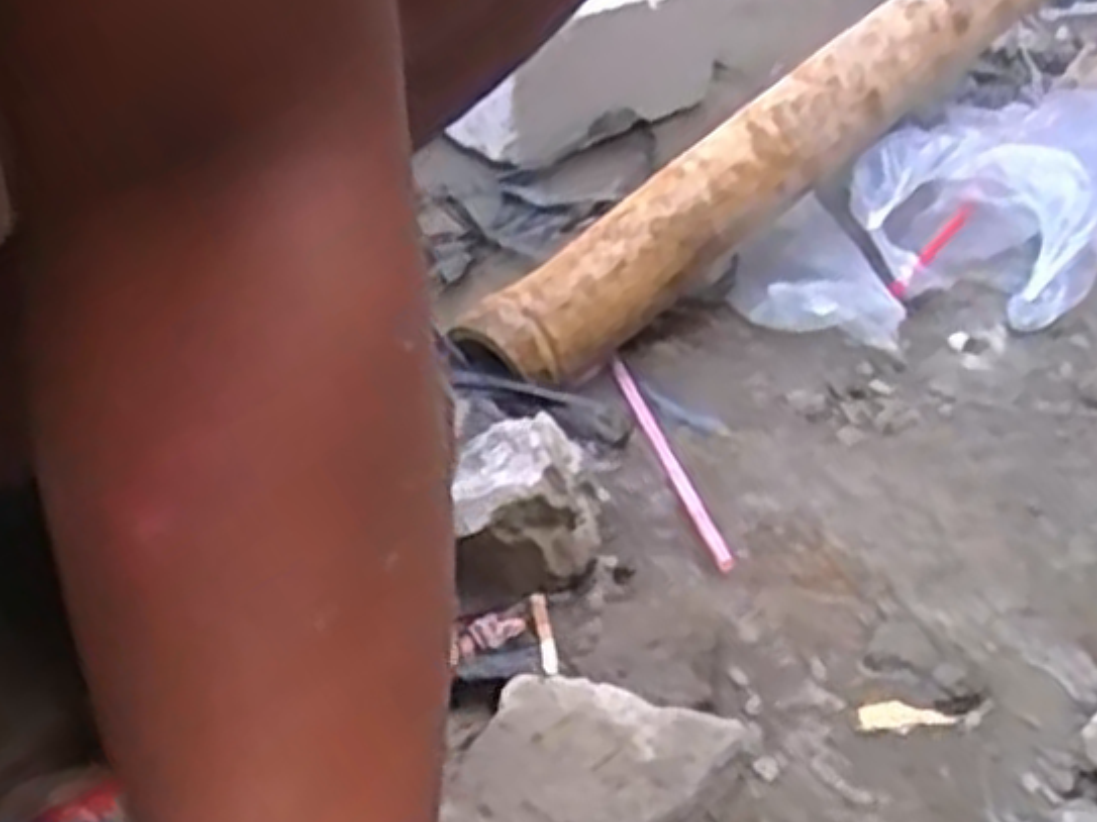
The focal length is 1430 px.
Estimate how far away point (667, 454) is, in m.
0.721
